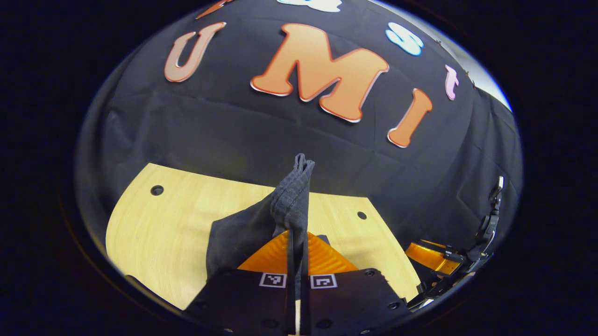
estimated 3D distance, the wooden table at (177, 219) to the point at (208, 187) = 20.0 centimeters
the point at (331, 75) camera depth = 32.5 centimeters
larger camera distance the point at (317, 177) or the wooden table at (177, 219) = the point at (317, 177)
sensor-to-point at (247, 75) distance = 32.1 centimeters
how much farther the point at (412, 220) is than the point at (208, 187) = 20.0 centimeters
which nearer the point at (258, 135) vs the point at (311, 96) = the point at (311, 96)
